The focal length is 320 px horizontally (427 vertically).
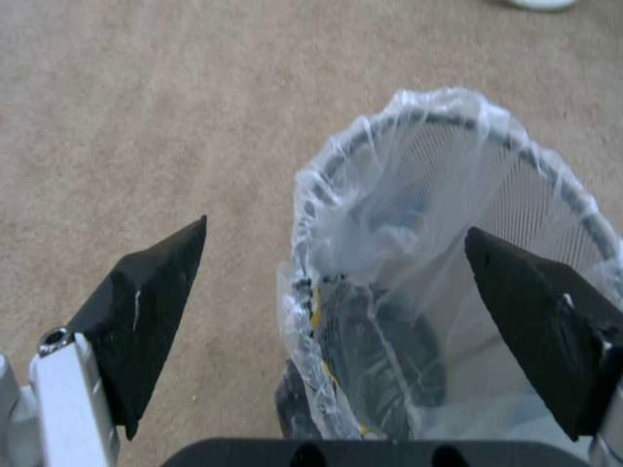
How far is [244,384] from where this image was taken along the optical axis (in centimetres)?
39.3

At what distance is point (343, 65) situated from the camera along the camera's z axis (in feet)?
1.955

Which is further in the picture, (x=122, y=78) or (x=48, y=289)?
(x=122, y=78)

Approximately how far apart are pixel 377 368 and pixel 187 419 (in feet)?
0.784

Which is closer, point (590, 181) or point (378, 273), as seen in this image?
point (378, 273)

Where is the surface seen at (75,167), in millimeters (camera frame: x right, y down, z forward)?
(-374, -81, 491)

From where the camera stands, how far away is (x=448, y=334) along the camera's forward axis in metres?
0.388

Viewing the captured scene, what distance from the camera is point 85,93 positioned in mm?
545

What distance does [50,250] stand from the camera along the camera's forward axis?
1.448ft

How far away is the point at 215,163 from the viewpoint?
19.87 inches

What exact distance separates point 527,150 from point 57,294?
1.801ft

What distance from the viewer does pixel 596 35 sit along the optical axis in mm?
661

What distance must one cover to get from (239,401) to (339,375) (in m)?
0.126

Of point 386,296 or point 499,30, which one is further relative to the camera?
point 499,30

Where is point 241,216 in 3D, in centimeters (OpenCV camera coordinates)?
(-10.6, -2.2, 47.4)

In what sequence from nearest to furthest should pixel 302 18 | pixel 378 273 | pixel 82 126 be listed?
pixel 378 273 < pixel 82 126 < pixel 302 18

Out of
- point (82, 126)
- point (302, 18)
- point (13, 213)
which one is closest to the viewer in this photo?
point (13, 213)

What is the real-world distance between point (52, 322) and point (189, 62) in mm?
387

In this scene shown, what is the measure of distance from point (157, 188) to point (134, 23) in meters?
0.312

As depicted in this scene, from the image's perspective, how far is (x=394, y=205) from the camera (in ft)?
1.009

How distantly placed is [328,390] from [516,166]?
0.635ft

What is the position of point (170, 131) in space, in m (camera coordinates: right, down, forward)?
(-0.237, -0.131, 0.524)

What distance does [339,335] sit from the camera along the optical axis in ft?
1.347
